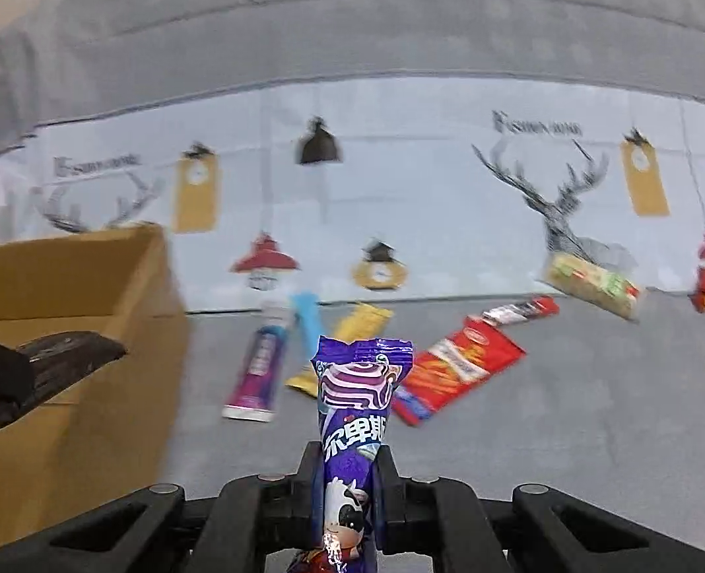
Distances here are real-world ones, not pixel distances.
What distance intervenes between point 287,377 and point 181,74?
1.478 ft

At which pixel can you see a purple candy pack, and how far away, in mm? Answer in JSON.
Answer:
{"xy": [354, 419], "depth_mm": 134}

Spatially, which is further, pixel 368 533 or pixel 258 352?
pixel 258 352

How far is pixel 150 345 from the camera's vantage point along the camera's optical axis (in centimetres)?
38.5

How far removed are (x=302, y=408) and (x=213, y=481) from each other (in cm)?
10.1

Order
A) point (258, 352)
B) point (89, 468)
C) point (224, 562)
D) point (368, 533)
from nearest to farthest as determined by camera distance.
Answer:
point (224, 562)
point (368, 533)
point (89, 468)
point (258, 352)

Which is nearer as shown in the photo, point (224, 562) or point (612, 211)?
point (224, 562)

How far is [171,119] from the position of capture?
0.62 metres

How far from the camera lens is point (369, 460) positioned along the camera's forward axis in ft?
0.40

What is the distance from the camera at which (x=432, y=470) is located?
1.162 ft

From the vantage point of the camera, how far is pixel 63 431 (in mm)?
249

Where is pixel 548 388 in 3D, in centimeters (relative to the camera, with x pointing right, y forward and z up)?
(17.7, 41.3, -8.9)

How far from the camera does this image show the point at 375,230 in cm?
58.6

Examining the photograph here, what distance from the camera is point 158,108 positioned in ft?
2.03

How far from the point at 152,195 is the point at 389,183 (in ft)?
1.04

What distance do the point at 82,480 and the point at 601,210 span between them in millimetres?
627

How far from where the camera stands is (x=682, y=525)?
0.925 feet

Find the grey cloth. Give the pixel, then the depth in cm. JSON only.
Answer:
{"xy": [651, 426], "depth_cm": 36.5}

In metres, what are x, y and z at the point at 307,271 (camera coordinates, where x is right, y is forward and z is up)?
(-0.051, 0.565, 0.017)
